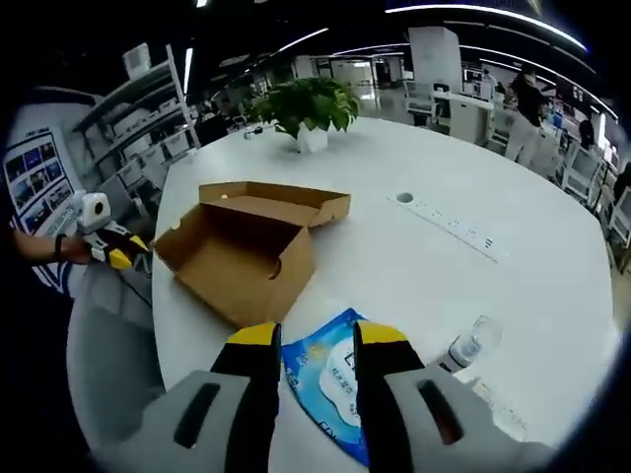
which one is more distant the white table at (434,256) or the spot at pixel (219,80)
the spot at pixel (219,80)
Given the spot at pixel (393,169) and the spot at pixel (398,187), return the one closer to the camera.
the spot at pixel (398,187)
depth from camera for the blue pack at (330,379)
175 mm
Estimate how far from the lens the spot at pixel (430,116) is.
2428 mm
Which of the spot at pixel (301,73) and the spot at pixel (459,125) is at the front, depth-wise?
the spot at pixel (459,125)
Camera-to-spot at pixel (336,368) range?
184 mm
Can you estimate how far the blue pack at (330,379) is from the spot at pixel (336,368)?
15 mm
